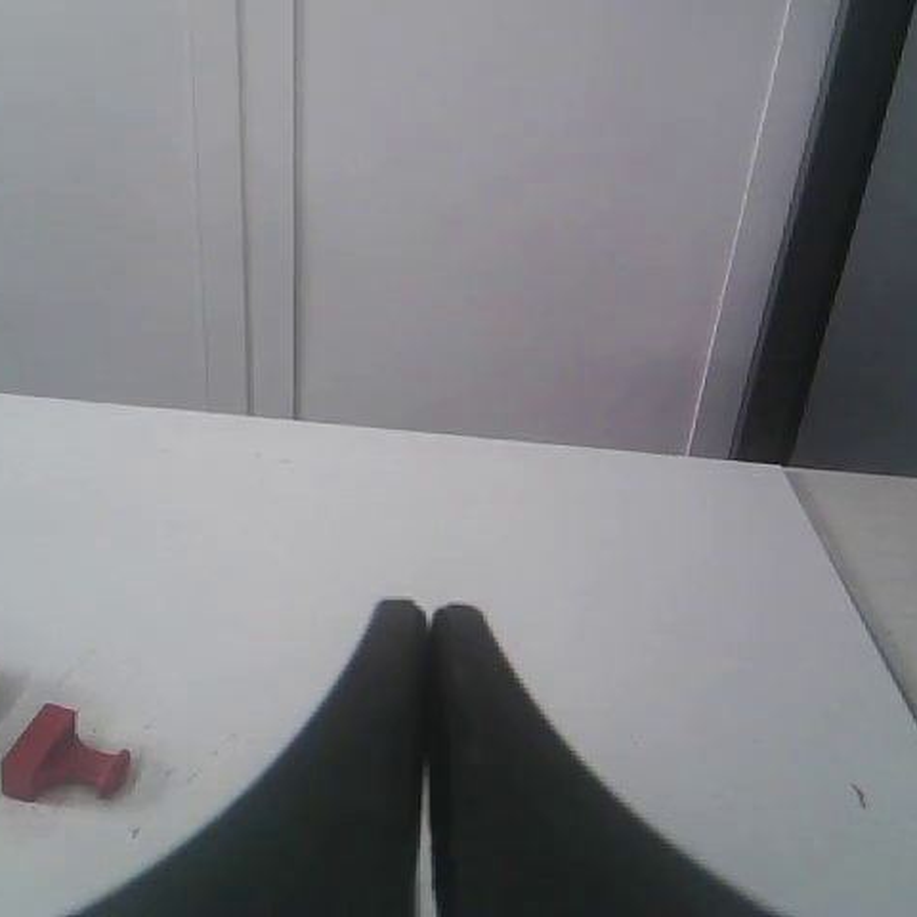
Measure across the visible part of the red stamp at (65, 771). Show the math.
Real size: about 5.0 cm
Opposite edges: (20, 738), (99, 797)
Apparent size = sqrt((99 - 20)^2 + (797 - 738)^2) = 99 px
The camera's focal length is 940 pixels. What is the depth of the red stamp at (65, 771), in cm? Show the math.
Depth = focal length * real size / apparent size = 940 * 5.0 / 99 = 47.5 cm
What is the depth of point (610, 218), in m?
0.97
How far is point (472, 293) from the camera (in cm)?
102.8
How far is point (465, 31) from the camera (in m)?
0.92
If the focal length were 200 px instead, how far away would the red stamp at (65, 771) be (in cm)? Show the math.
Depth = focal length * real size / apparent size = 200 * 5.0 / 99 = 10.1 cm
